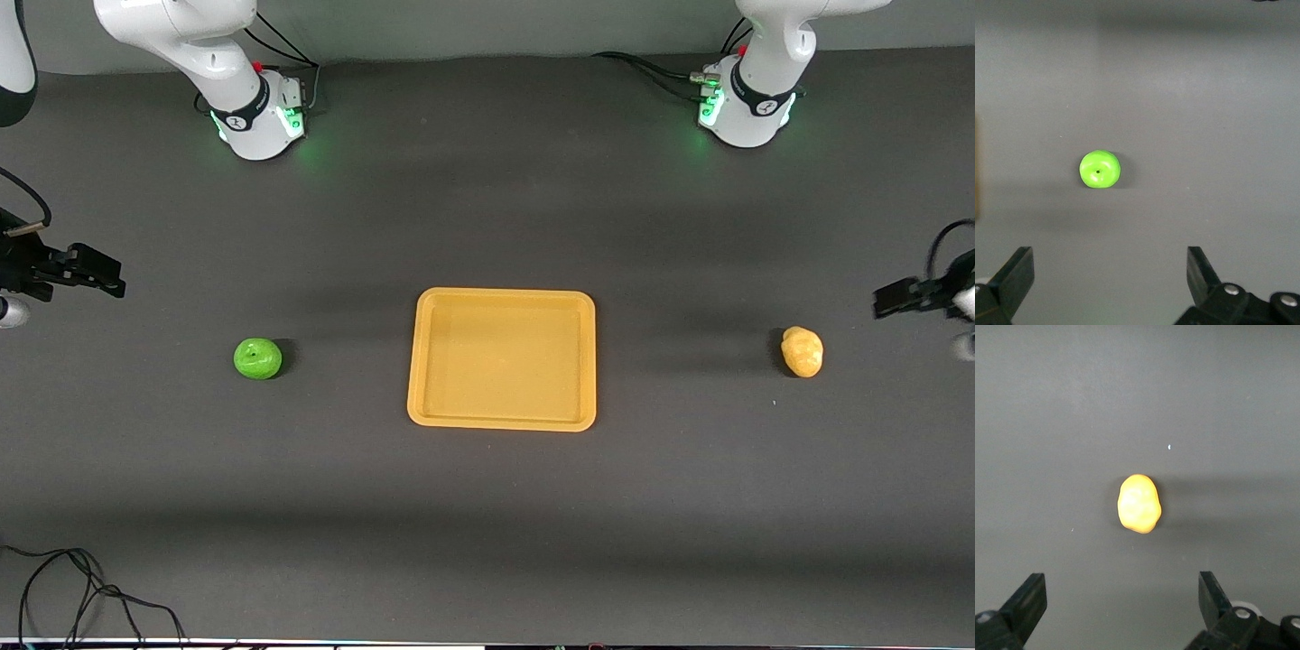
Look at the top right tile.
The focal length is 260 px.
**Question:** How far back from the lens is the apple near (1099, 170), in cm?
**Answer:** Approximately 48.9 centimetres.

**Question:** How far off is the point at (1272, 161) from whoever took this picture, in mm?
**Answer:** I'd estimate 569 millimetres.

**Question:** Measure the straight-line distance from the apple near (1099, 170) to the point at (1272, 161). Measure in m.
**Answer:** roughly 0.367 metres

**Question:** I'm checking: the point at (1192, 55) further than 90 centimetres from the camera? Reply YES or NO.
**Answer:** NO

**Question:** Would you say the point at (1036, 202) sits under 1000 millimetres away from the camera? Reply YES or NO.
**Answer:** YES

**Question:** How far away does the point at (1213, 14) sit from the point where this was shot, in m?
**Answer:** The point at (1213, 14) sits about 0.508 metres away.

